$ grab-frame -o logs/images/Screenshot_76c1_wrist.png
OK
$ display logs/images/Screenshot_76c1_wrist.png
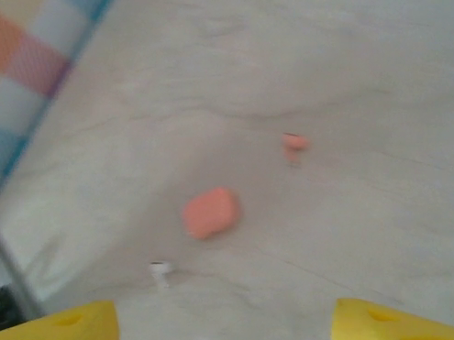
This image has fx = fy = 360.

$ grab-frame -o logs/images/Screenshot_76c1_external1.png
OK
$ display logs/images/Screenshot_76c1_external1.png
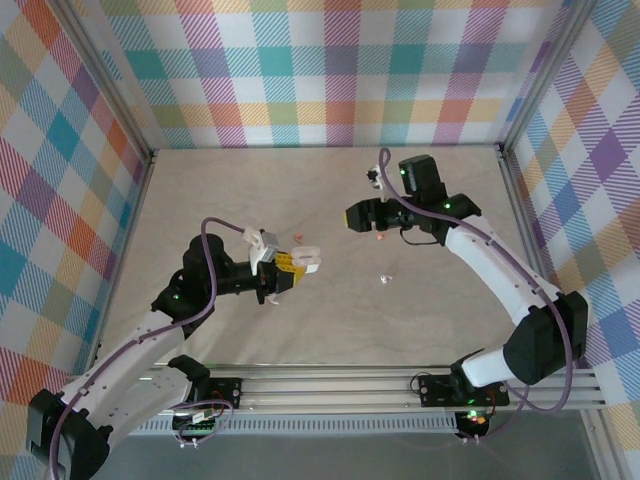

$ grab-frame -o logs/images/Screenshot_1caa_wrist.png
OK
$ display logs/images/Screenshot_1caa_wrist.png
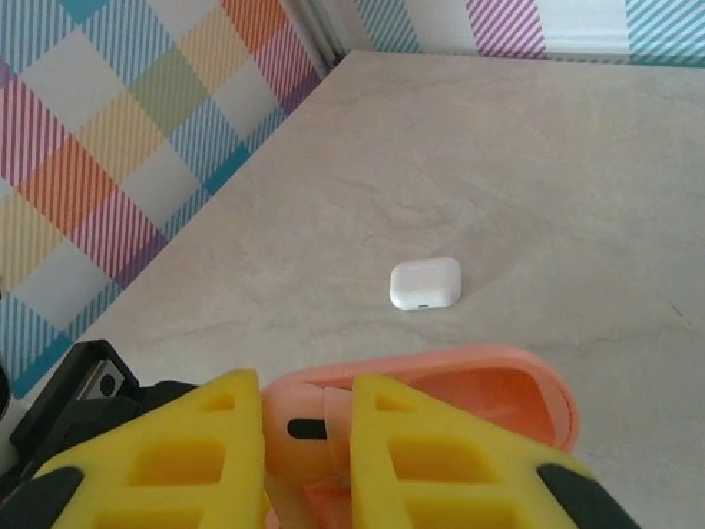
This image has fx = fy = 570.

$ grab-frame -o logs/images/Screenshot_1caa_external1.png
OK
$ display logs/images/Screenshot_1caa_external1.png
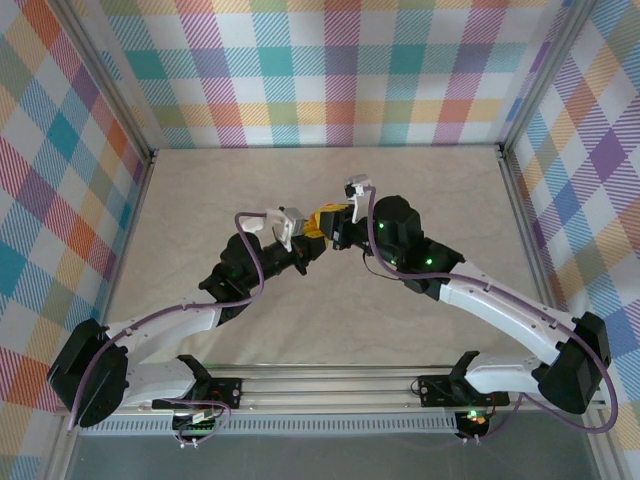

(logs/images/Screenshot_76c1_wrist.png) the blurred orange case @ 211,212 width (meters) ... 0.064
